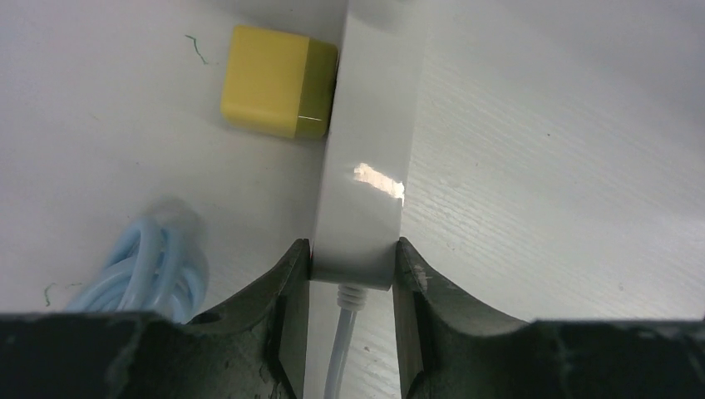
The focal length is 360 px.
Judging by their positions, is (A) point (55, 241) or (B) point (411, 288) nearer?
(B) point (411, 288)

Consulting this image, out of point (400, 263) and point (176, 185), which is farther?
point (176, 185)

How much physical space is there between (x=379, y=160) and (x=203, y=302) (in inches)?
4.37

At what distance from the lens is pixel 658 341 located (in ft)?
0.108

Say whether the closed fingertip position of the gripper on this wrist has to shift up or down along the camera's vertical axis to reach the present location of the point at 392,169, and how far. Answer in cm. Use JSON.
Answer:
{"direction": "up", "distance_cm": 3.0}

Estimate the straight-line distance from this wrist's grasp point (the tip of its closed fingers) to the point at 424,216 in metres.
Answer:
0.049

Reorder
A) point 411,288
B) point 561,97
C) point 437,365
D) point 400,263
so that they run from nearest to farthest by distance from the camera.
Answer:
point 437,365
point 411,288
point 400,263
point 561,97

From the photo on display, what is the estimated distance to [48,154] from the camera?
166 mm

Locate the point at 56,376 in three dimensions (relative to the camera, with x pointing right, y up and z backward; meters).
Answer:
(-0.026, -0.015, -0.031)

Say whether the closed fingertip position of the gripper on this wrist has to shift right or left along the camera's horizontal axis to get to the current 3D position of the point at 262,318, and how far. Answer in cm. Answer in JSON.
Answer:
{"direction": "left", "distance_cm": 1.7}

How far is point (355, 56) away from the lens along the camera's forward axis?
0.429 ft

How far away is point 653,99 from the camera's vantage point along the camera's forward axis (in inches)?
7.70

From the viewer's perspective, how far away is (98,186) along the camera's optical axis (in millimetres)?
168

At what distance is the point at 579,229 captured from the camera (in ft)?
0.623

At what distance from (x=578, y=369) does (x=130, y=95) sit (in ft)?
0.657

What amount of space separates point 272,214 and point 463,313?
0.121 meters

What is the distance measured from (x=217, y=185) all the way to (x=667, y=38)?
0.834 ft

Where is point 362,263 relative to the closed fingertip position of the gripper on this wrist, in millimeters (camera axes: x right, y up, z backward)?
(3, -4, 20)

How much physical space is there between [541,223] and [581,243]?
0.082ft

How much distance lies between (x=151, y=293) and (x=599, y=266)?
21.5 cm

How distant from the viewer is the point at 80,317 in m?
0.035

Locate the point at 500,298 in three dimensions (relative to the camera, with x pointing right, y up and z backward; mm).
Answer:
(74, -50, -185)

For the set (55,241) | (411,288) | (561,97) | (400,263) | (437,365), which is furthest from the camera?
(561,97)

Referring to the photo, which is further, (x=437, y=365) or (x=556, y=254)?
(x=556, y=254)

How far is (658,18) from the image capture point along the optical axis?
19.7 centimetres

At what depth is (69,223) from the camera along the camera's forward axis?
166mm

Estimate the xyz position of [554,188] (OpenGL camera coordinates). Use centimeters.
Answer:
(10.4, 0.7, -18.9)
